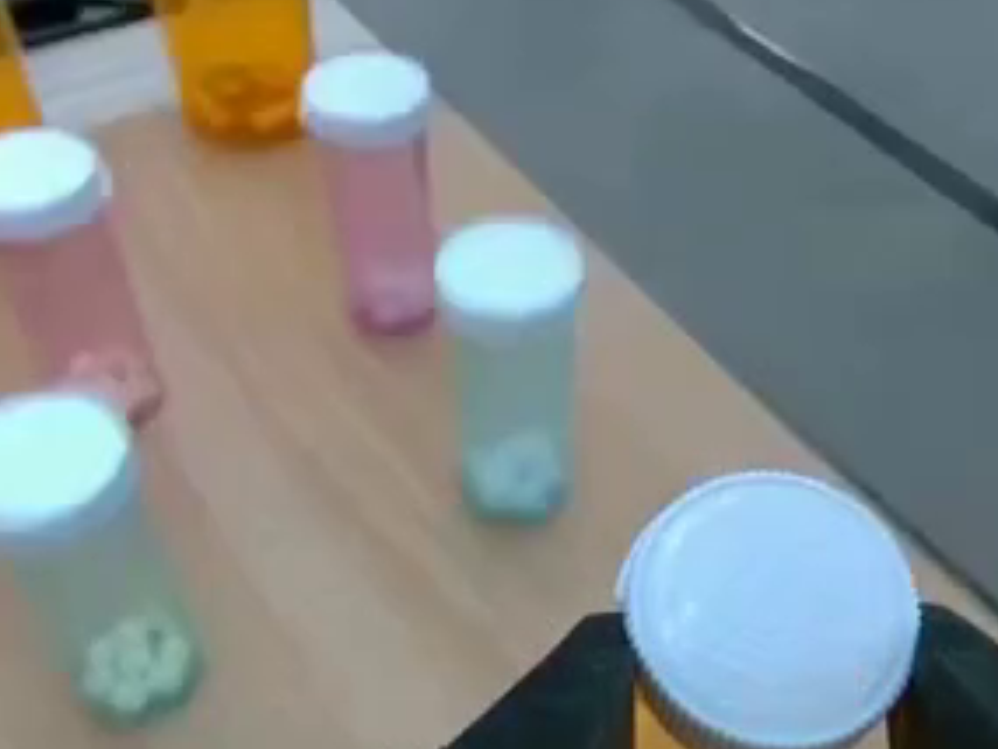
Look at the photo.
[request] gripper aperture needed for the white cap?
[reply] 2.6cm
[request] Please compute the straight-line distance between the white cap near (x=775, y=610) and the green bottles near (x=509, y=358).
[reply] 11.7cm
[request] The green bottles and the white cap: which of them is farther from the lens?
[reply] the green bottles
